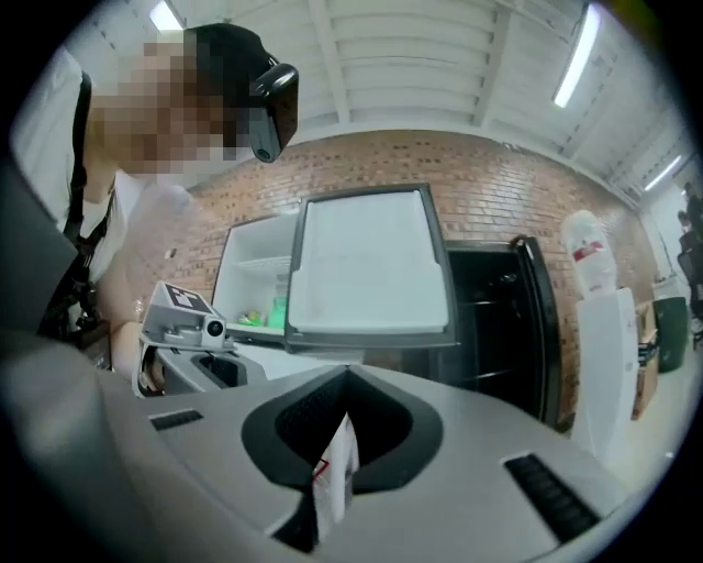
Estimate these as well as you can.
Input: quick check: point (235, 208) or point (408, 235) closer to cam? Return JSON.
Output: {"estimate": "point (408, 235)"}
Input: What is the depth value of point (391, 301)? (Unit: mm) Return JSON.
Output: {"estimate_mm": 351}
Input: Point (235, 208) from point (399, 134), distance? (Unit: mm) Return JSON.
Output: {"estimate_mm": 1515}
Input: point (399, 134) vs point (391, 263), which is further away
Return JSON.
Output: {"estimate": "point (399, 134)"}
